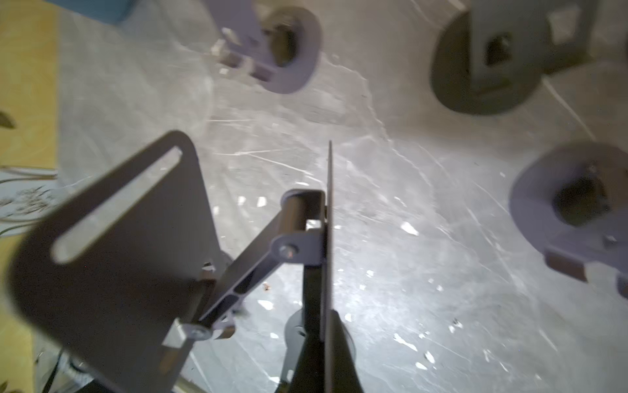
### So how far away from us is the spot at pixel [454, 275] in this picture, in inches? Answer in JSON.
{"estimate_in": 8.0}

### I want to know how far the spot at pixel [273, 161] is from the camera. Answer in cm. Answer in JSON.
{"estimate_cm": 26.0}

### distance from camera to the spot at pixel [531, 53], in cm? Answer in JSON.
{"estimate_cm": 13.1}

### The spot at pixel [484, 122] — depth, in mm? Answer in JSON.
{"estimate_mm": 188}

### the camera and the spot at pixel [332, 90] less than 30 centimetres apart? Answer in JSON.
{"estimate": true}

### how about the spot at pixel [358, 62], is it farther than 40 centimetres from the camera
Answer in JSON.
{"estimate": false}

